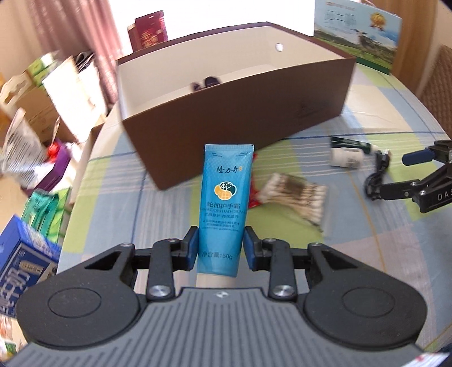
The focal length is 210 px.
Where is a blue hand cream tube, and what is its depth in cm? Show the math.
Pixel: (224, 207)
Opposite edges: (218, 275), (229, 144)
Size in pixels = √((229 - 218)² + (275 - 144)²) = 131 px
Real size ≈ 8.4 cm
Depth = focal length × real size / size in pixels = 210 × 8.4 / 131 = 13.5 cm
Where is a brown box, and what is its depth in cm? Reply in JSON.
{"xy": [254, 113], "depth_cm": 24.0}
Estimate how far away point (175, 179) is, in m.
0.266
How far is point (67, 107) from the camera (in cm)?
82.7
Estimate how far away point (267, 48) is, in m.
0.427
